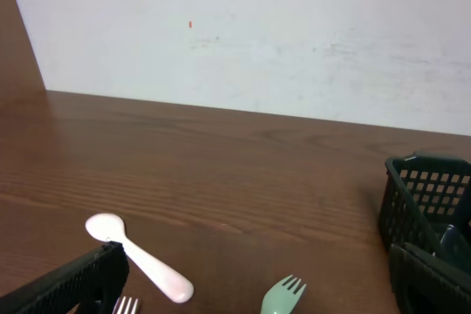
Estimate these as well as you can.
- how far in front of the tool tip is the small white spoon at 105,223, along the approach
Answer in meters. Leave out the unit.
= 0.179
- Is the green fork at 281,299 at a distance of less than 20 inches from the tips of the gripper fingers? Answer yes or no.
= yes
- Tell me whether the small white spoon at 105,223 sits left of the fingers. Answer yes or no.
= yes
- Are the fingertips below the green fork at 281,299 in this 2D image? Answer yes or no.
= no
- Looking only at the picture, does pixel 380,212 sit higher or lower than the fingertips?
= higher
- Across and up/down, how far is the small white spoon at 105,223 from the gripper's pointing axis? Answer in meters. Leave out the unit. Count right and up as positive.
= (-0.167, -0.132)
